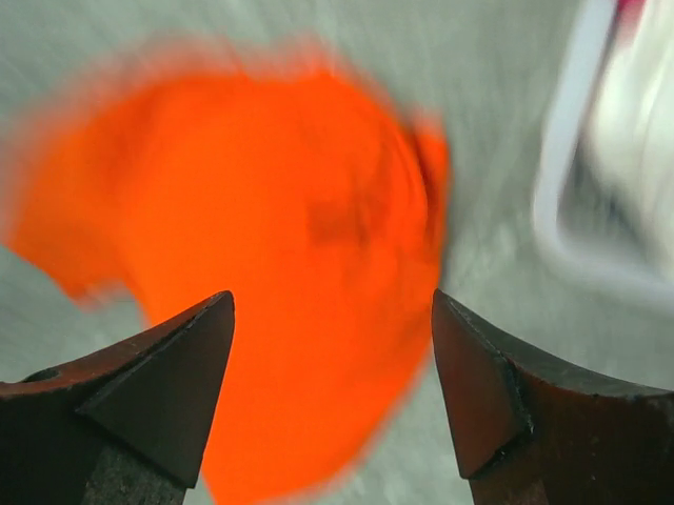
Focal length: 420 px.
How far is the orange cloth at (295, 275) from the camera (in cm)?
38.2
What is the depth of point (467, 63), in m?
0.337
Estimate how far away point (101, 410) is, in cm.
7.0
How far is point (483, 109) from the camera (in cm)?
33.4
